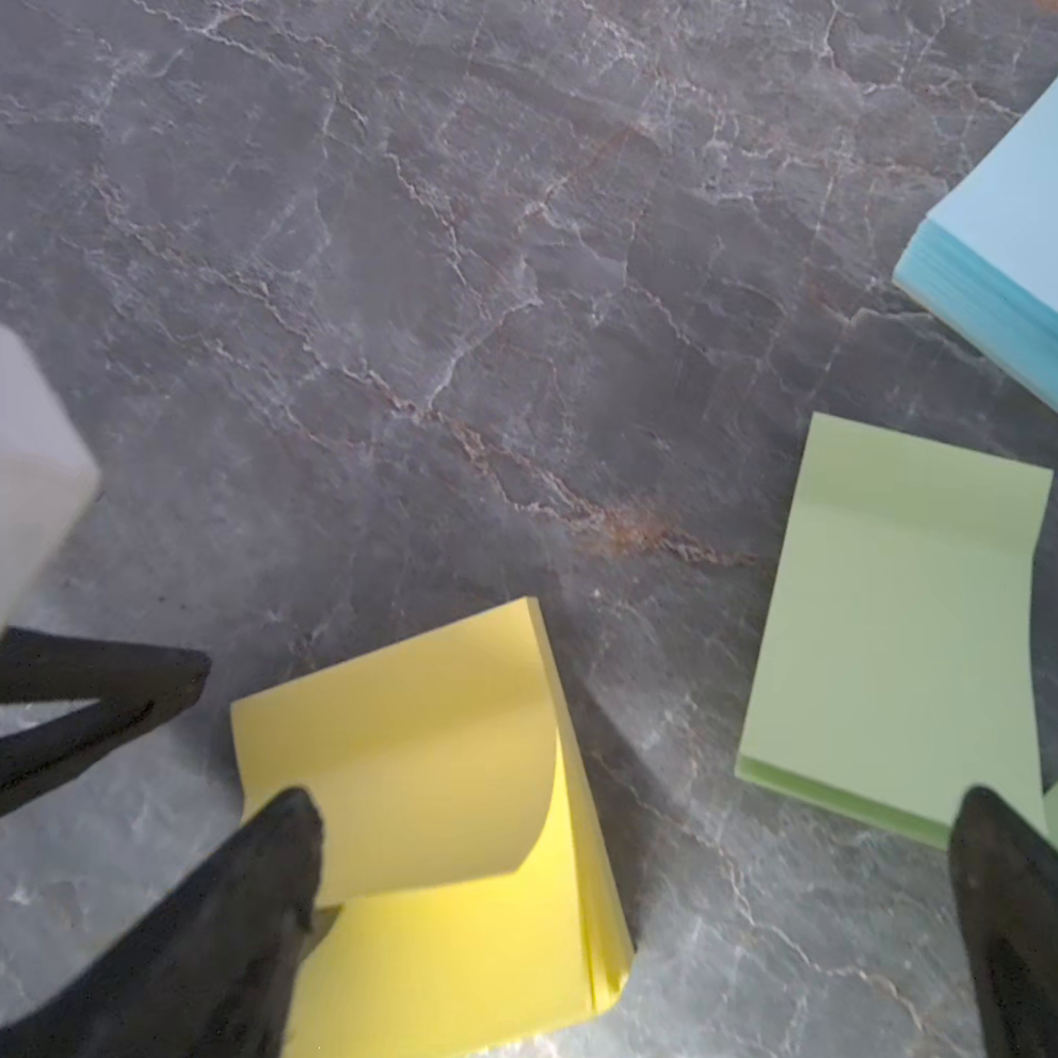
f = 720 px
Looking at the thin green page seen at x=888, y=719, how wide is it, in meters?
Approx. 0.051 m.
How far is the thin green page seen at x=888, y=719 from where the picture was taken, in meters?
Approx. 0.134 m.
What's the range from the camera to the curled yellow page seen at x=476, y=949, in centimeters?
Approx. 15.2 cm.
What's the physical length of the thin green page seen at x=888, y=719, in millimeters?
Approx. 74 mm.
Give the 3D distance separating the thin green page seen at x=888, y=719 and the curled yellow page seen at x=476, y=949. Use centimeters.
Approx. 9.8 cm.
